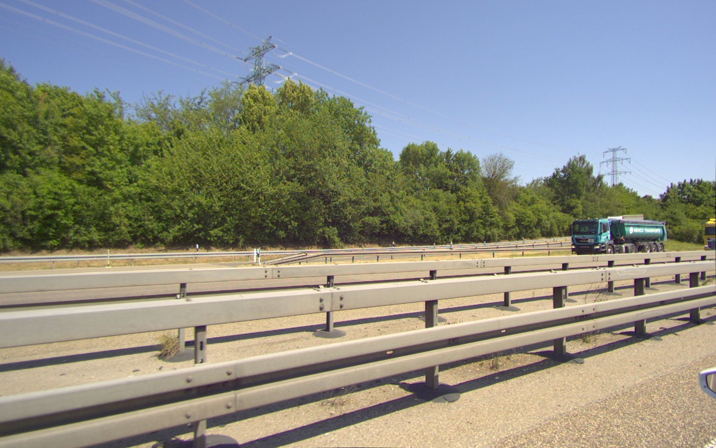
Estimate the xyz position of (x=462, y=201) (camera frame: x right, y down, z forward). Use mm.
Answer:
(15108, -3663, 54721)

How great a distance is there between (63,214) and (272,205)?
15.8 meters

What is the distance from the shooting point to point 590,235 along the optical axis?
30.3 m

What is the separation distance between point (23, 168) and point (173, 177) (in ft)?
31.2

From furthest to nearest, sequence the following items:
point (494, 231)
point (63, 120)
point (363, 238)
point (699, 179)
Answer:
point (699, 179)
point (494, 231)
point (363, 238)
point (63, 120)

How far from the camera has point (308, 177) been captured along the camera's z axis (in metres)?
38.0

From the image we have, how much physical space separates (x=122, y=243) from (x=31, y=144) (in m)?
8.60

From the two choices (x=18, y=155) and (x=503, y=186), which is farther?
(x=503, y=186)

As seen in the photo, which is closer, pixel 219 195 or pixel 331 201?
pixel 219 195

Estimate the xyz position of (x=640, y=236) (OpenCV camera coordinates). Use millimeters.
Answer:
(25209, 865, 33070)

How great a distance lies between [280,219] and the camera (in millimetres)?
35985

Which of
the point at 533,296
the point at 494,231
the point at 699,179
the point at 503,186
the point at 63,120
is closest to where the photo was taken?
the point at 533,296

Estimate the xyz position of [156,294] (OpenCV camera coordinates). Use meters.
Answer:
(-5.09, 1.63, 9.15)

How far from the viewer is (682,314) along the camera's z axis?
253 inches

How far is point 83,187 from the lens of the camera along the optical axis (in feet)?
85.1

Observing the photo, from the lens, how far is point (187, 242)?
1220 inches

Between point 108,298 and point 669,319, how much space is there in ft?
38.1

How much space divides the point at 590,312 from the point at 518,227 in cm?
6421

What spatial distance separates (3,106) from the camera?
83.1 ft

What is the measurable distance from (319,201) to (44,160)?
21.9 m

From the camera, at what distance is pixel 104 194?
86.8ft

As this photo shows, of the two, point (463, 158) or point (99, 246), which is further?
point (463, 158)

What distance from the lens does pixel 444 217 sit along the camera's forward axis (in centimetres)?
5141
